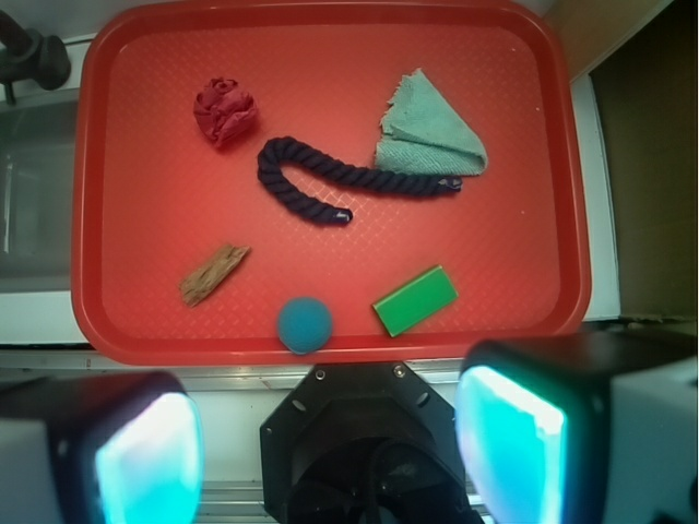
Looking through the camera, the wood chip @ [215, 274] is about 278 millimetres away.
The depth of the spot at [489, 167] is 297 millimetres.
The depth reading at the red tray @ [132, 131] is 294 millimetres.
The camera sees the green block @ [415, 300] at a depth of 279 millimetres.
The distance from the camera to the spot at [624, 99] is 275 millimetres.
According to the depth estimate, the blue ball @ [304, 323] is 259 millimetres from the camera.
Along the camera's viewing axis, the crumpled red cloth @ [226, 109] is 259 millimetres out.
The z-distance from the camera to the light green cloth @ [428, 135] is 279 millimetres.
